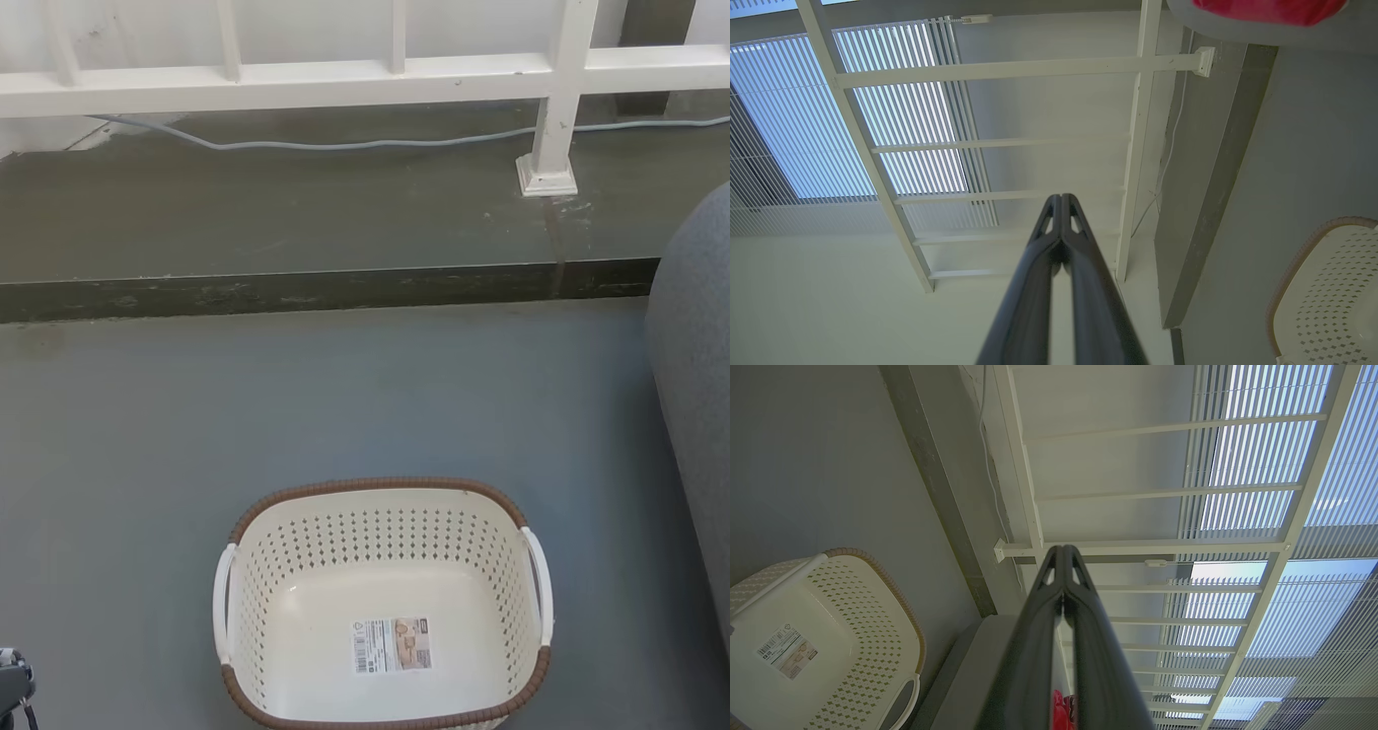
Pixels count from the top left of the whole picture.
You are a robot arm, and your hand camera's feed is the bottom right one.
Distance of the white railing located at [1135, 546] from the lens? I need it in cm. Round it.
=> It's 85 centimetres away.
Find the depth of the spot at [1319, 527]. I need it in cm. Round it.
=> I'd say 92 centimetres.
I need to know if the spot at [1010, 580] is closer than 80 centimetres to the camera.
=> no
